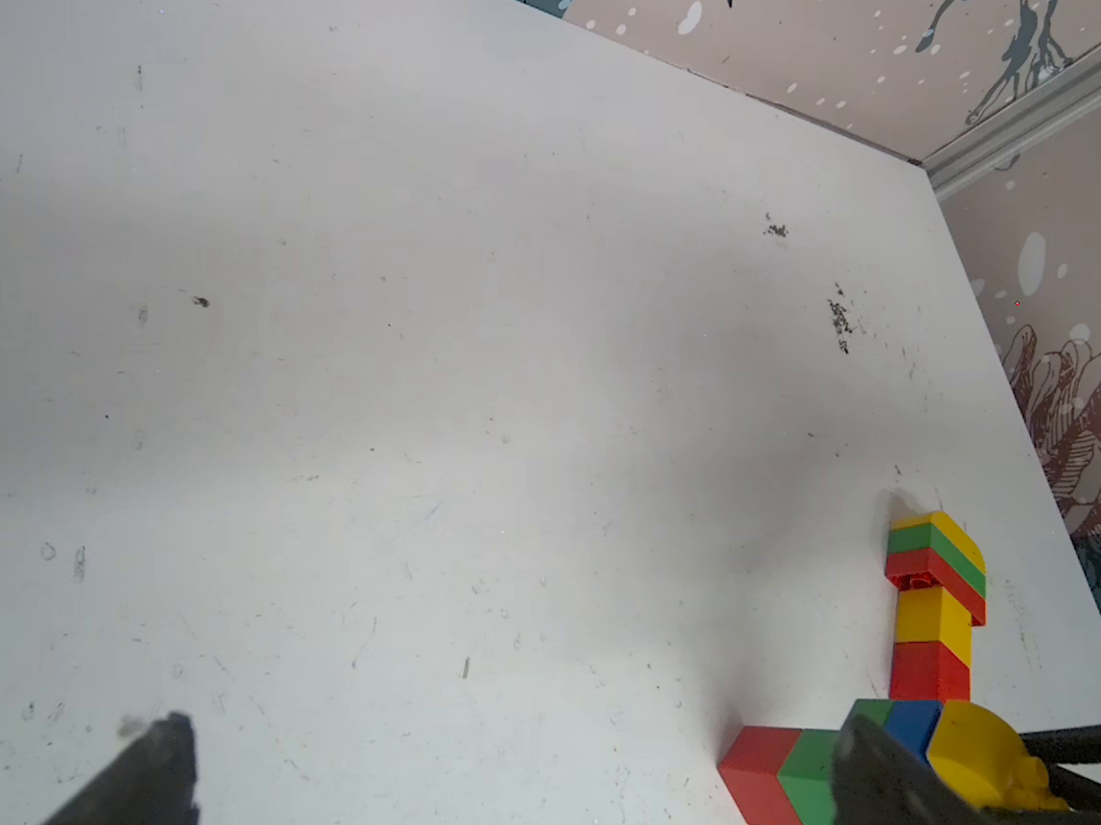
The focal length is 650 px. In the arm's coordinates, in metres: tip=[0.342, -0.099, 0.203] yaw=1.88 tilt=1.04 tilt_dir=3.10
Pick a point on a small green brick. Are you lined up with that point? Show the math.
Small green brick: pixel (804, 774)
Where the gripper would land, going straight down: (253, 737)
Error right in the picture ≈ 0.232 m
Error up in the picture ≈ -0.015 m
Picture right, in the arm's axes = (cos(yaw), sin(yaw)) = (cos(1.88), sin(1.88)) = (-0.304, 0.953)
Picture up, in the arm's axes = (-sin(yaw), cos(yaw)) = (-0.953, -0.304)
Move = error right × picture right + error up × picture up = 0.232 × (-0.304, 0.953) + (-0.015) × (-0.953, -0.304) = (-0.056, 0.226) m
Target = tip + move = (0.342, -0.099) + (-0.056, 0.226) = (0.286, 0.127) m
Distance to move = √((-0.056)² + 0.226²) = 0.233 m
Lined up (within 0.02 m)? 0.233 ≥ 0.02, so no
